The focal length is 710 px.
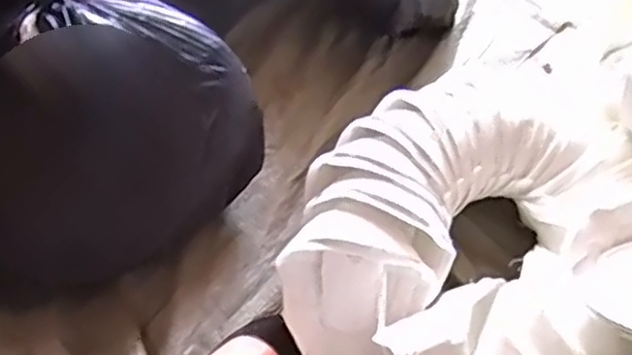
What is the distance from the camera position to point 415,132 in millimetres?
980

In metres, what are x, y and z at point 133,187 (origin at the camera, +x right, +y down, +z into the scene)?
(-0.242, 0.013, 0.920)

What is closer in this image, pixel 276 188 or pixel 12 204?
pixel 12 204

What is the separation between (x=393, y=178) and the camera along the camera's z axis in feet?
3.20

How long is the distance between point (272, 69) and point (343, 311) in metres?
0.47

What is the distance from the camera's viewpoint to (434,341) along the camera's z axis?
801mm

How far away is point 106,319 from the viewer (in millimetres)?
906

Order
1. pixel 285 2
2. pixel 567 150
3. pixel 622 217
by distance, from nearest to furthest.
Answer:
pixel 622 217
pixel 567 150
pixel 285 2

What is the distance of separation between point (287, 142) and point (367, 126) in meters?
0.17

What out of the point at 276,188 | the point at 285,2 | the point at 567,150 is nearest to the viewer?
the point at 567,150

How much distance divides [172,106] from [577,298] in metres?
0.55

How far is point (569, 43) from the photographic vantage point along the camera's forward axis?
1.32m

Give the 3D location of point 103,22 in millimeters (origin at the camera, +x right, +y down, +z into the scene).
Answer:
(-264, -192, 869)

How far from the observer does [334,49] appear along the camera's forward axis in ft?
4.20

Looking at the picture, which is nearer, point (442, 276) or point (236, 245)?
point (442, 276)

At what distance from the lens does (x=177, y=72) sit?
907mm

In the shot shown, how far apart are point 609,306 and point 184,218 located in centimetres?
52.6

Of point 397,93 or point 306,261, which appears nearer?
point 306,261

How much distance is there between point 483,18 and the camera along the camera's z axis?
4.448 ft

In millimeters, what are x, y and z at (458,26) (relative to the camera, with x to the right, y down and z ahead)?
(258, -273, 1316)

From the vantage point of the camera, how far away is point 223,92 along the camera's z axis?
3.077 ft

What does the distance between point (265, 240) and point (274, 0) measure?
47.6 cm

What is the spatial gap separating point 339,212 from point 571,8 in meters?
0.74
